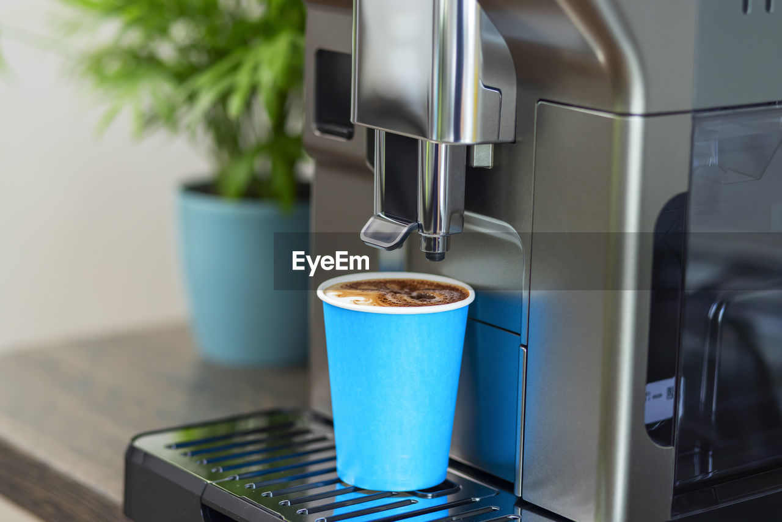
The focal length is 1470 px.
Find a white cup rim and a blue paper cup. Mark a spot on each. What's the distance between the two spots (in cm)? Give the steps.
White cup rim: pixel (395, 307), depth ≈ 73.1 cm
Blue paper cup: pixel (393, 385), depth ≈ 74.3 cm
Difference in the image plane ≈ 4.0 cm
Depth difference = 74.3 - 73.1 = 1.2 cm
Distance = √(difference in the image plane² + depth difference²) = √(4.0² + 1.2²) = 4.2 cm
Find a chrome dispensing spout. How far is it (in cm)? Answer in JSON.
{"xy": [429, 200], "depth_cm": 73.8}
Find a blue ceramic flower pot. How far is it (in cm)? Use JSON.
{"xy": [241, 279], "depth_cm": 109.6}
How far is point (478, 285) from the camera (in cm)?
78.2
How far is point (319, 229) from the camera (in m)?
0.883
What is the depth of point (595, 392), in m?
0.714
